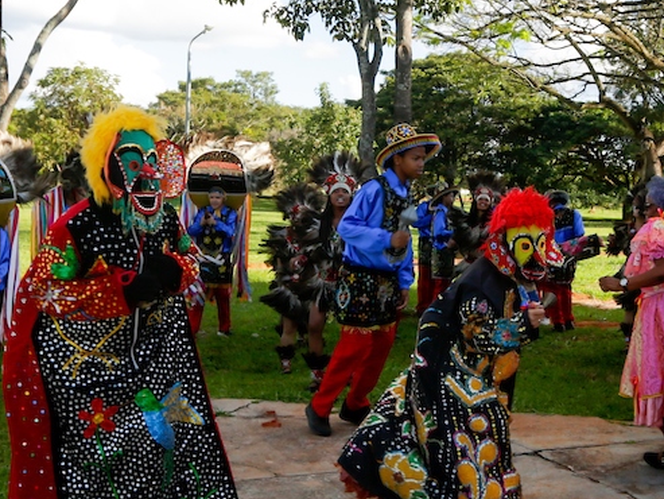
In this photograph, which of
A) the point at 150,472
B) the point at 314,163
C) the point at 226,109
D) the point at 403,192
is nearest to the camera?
the point at 150,472

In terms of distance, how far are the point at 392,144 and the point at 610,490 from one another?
2.44 m

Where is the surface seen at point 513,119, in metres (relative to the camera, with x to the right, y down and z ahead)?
(4.97, -3.55, 27.81)

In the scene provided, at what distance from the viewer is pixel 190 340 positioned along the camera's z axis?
14.7ft

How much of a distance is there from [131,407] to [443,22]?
47.8 ft

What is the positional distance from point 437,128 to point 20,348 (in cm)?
2499

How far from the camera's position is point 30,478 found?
419cm

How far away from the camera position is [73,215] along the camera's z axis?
409cm

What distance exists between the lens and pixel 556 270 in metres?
4.58

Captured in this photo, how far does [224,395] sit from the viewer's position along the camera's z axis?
766 cm

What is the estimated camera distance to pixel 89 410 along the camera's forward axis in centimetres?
423

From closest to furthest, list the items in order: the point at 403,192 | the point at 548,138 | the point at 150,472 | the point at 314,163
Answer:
the point at 150,472 → the point at 403,192 → the point at 314,163 → the point at 548,138

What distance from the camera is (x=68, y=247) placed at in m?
4.08

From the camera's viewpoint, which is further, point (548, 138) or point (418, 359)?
point (548, 138)

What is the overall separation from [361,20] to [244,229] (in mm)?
4672

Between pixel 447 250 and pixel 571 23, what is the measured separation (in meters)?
8.02

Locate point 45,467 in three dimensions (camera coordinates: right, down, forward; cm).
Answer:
(-107, 82, 418)

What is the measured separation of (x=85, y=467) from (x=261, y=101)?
66447 millimetres

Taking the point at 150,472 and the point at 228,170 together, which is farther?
the point at 228,170

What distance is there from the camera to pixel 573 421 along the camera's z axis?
6.88 metres

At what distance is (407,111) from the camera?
12.2 m

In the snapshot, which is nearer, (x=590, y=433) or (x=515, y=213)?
(x=515, y=213)

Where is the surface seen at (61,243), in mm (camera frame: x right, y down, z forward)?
(-1002, -29, 4076)
